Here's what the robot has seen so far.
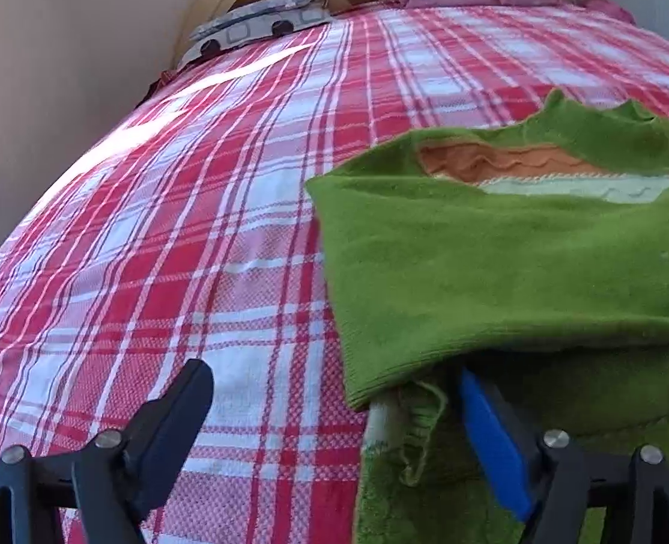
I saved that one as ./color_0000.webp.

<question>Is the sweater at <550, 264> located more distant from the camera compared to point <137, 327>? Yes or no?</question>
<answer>no</answer>
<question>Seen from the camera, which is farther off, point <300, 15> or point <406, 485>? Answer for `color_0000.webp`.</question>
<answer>point <300, 15></answer>
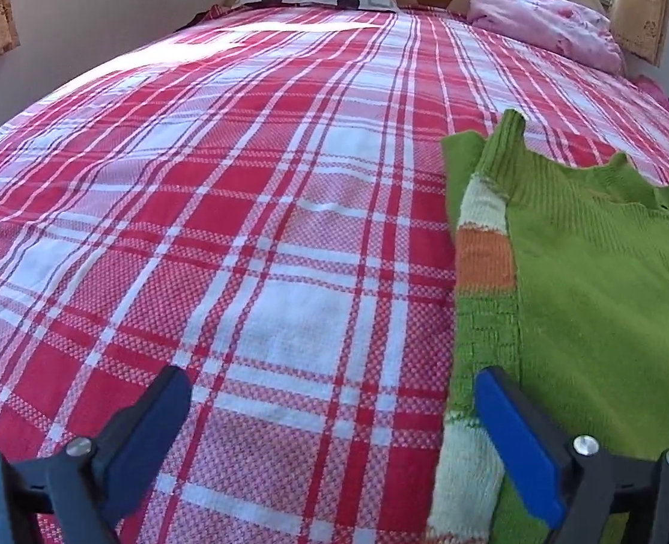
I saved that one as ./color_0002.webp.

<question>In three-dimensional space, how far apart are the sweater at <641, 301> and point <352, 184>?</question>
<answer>182 millimetres</answer>
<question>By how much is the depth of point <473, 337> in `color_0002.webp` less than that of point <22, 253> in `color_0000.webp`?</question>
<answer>239 millimetres</answer>
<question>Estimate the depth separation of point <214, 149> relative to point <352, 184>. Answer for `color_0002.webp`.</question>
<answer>34 millimetres</answer>
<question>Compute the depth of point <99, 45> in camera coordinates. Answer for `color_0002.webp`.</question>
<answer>1138 millimetres</answer>
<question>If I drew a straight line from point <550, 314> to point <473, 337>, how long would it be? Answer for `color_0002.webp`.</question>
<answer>35 millimetres</answer>
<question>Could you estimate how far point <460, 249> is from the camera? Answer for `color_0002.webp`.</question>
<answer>153 millimetres</answer>
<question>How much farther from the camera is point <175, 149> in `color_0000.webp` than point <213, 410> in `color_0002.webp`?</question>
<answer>292 millimetres</answer>
